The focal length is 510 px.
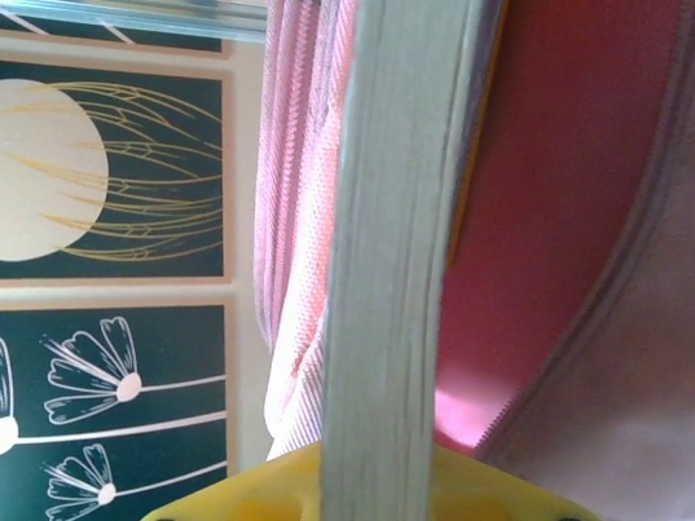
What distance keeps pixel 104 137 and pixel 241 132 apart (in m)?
0.197

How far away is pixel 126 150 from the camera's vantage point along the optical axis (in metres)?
0.754

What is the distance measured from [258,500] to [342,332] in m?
0.029

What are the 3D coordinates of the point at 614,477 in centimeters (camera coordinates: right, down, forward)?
(6.6, 5.4, 12.4)

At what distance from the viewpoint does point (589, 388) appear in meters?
0.119

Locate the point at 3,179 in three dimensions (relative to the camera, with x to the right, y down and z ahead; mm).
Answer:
(-473, -112, 706)

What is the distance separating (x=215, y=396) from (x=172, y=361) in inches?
3.17

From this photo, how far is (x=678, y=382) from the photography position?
11.4 cm

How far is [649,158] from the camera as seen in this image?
0.373ft

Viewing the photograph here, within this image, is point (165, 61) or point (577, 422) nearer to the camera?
point (577, 422)

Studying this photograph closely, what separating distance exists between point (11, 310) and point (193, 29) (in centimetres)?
48.2

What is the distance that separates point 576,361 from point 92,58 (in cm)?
82.6

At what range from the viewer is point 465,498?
6.8 centimetres

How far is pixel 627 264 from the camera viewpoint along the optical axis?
0.383 feet

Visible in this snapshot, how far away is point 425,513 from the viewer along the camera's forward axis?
0.058 meters

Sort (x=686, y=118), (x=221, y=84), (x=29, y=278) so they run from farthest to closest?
(x=221, y=84) → (x=29, y=278) → (x=686, y=118)

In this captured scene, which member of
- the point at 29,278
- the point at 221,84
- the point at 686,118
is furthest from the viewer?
the point at 221,84

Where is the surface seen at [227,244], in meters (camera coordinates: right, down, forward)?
(-0.182, -0.023, 0.778)

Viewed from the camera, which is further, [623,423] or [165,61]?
[165,61]

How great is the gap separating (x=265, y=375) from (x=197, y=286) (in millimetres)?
169

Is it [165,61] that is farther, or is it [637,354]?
[165,61]

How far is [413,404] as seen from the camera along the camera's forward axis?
5.9 cm

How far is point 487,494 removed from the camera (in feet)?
0.222
